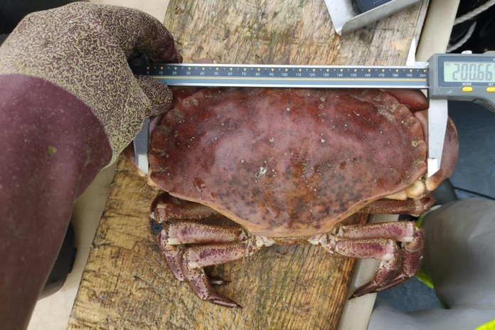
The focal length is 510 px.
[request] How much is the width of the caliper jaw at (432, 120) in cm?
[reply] ~1.3 cm
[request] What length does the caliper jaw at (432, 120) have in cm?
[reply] ~9.5 cm
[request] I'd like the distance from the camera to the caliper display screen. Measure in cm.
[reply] ~35.6 cm
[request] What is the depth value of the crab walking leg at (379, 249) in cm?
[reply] ~40.2 cm
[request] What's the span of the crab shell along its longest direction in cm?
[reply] ~22.3 cm
